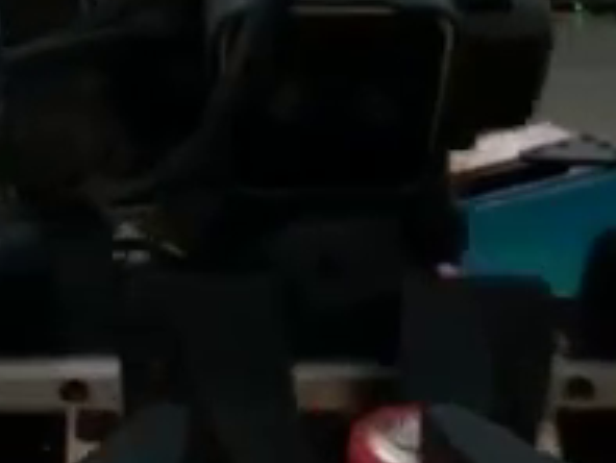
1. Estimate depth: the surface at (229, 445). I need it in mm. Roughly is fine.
Approximately 160 mm
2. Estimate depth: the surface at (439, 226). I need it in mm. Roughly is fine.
Approximately 219 mm
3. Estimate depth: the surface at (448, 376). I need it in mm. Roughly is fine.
Approximately 182 mm
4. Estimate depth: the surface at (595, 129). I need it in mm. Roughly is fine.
Approximately 3362 mm
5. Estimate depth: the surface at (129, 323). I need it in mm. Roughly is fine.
Approximately 188 mm
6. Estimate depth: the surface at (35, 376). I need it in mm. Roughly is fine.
Approximately 195 mm
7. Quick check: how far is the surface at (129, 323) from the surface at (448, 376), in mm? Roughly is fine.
Approximately 59 mm
